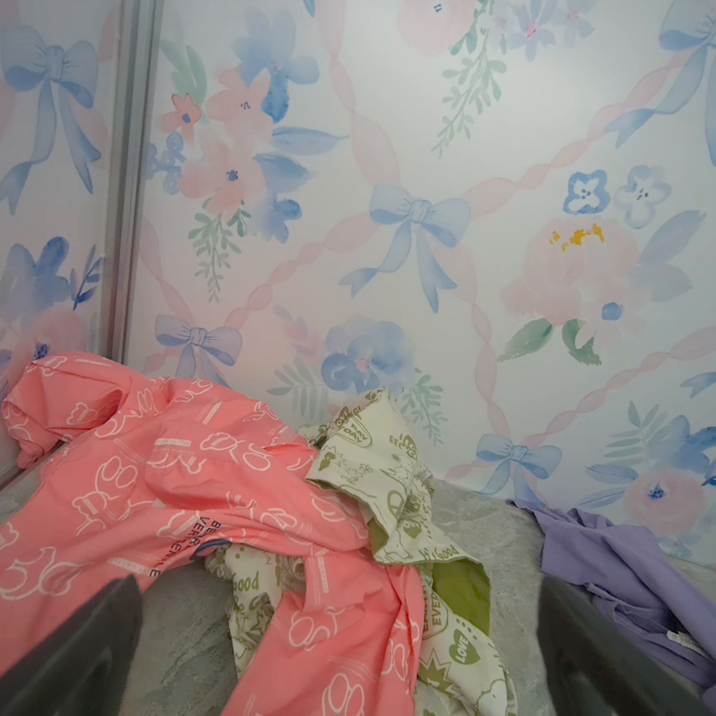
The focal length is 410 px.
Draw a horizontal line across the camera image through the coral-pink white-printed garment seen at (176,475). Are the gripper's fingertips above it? no
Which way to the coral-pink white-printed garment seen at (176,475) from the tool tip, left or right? left
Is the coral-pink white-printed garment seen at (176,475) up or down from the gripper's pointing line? down
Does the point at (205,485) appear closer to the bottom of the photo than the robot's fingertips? no
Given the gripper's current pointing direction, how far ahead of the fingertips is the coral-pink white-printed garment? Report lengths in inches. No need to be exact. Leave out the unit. 9
